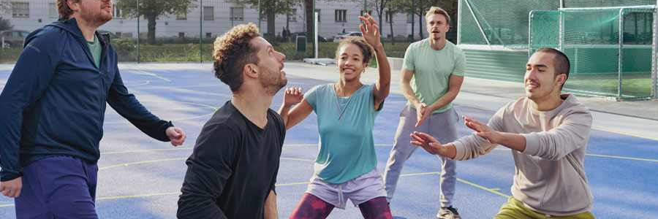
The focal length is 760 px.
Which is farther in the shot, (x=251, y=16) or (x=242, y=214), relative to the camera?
(x=251, y=16)

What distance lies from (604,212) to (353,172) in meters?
3.35

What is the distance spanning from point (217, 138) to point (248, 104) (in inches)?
9.6

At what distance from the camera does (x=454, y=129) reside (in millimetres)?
6520

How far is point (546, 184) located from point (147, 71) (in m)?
23.9

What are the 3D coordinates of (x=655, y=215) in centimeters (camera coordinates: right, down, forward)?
(290, 94, 666)

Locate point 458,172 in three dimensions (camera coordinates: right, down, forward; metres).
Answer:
(1.47, 0.72, 8.56)

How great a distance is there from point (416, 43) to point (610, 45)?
2043cm

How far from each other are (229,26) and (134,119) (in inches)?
1447

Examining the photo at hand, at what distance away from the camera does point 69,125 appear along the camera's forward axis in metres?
3.55

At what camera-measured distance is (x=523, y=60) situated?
70.5 ft

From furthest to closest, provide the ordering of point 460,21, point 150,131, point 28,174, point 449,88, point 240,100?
point 460,21
point 449,88
point 150,131
point 28,174
point 240,100

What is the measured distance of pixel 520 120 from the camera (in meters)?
4.02

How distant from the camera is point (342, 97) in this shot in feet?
15.3

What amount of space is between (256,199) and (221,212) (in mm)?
209

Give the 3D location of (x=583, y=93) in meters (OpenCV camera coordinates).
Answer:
(6.08, -0.39, 18.00)

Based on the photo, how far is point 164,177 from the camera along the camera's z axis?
8.26 meters

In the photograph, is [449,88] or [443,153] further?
[449,88]

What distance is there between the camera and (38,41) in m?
3.46

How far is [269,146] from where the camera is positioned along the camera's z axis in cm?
297

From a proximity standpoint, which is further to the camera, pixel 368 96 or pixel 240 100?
pixel 368 96

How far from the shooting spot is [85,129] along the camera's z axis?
3623 mm

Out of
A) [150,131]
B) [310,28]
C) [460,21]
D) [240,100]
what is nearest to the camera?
[240,100]
